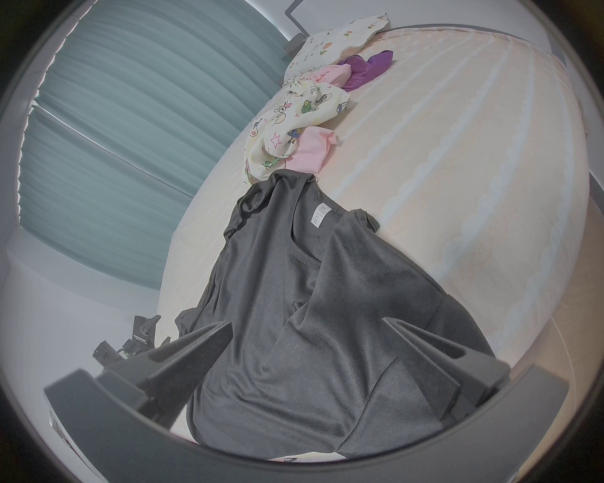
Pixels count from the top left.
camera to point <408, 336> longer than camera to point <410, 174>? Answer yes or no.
No.
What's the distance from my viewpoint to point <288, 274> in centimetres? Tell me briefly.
Its depth is about 19.6cm.
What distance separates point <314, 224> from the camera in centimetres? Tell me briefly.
Depth: 21.5cm.
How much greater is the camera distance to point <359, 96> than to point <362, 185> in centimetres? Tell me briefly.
Roughly 8.4cm farther from the camera.
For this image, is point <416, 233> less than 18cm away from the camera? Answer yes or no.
Yes.
